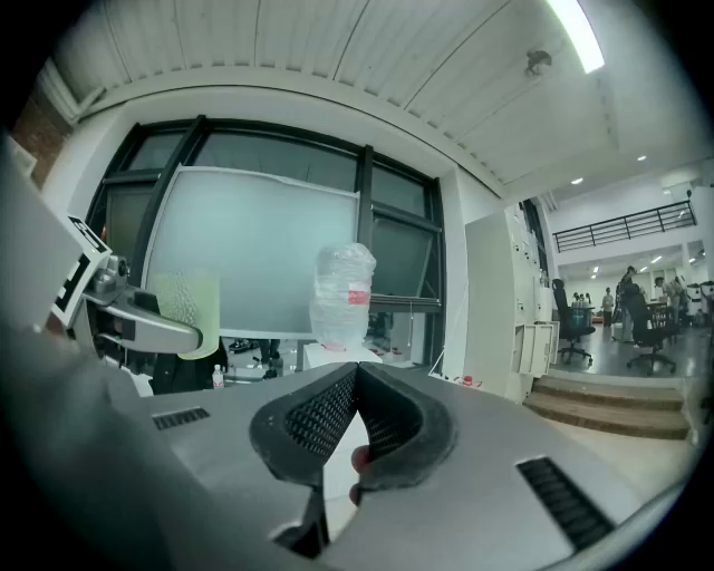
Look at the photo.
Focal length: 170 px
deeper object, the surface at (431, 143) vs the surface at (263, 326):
The surface at (431, 143)
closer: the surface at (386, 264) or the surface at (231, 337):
The surface at (231, 337)
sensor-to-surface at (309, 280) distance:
121cm
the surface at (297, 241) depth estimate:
120cm
